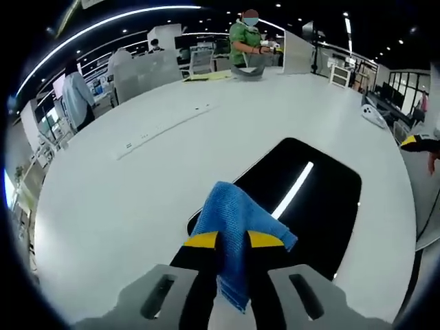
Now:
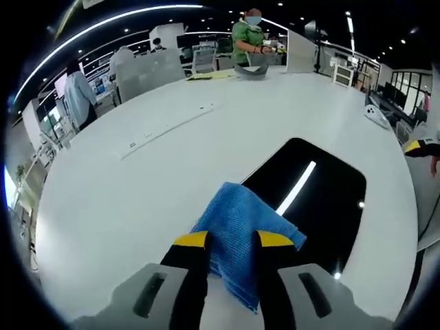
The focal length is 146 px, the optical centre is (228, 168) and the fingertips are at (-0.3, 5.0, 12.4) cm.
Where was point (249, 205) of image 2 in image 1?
[242, 205]
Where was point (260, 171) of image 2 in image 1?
[253, 170]
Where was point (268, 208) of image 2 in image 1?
[259, 208]
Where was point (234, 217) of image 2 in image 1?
[227, 217]
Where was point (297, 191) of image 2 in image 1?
[295, 191]
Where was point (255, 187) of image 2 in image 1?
[247, 186]
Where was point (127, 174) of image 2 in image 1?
[123, 174]
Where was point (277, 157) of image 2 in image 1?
[271, 157]
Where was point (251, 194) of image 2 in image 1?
[243, 194]
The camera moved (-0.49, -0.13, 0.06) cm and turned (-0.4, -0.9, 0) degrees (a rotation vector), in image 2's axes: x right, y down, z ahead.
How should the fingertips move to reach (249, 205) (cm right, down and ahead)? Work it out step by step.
In image 1: (242, 205)
Lens distortion: small
Corrected for the turn = (242, 205) rotated by (0.4, 0.9, 0) degrees = (244, 204)
Disparity in x = 244 - 249 = -5 px, too small to triangulate
Depth: about 13.1 cm
Right of the camera: about 2.0 cm
Down from the camera: about 3.5 cm
Offset = (right, down, depth) - fingertips = (2.0, 3.5, 13.1) - (-0.3, 5.0, 12.4) = (2.3, -1.5, 0.7) cm
Would closing now pinch that exact spot? maybe
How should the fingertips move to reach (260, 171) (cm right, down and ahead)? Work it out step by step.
In image 1: (253, 170)
Lens distortion: small
Corrected for the turn = (253, 170) rotated by (0.4, 0.9, 0) degrees = (255, 169)
Disparity in x = 255 - 260 = -5 px, too small to triangulate
Depth: about 18.5 cm
Right of the camera = (x - centre x) * depth / focal length = (260 - 228) * 18.5 / 146 = 4.1 cm
Down from the camera = (y - centre y) * depth / focal length = (171 - 168) * 18.5 / 146 = 0.4 cm
Offset = (right, down, depth) - fingertips = (4.1, 0.4, 18.5) - (-0.3, 5.0, 12.4) = (4.4, -4.6, 6.1) cm
Would closing now pinch that exact spot? no
